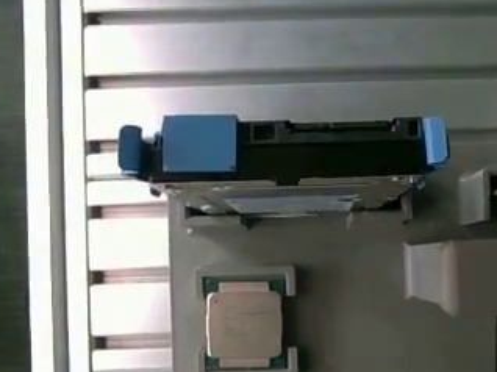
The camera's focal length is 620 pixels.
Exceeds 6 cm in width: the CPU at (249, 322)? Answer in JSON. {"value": false}
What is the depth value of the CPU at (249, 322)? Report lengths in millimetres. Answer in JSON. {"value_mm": 354}
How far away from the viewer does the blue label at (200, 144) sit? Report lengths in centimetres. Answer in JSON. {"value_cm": 21.9}
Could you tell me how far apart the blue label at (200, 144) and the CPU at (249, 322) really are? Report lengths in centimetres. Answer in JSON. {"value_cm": 15.8}
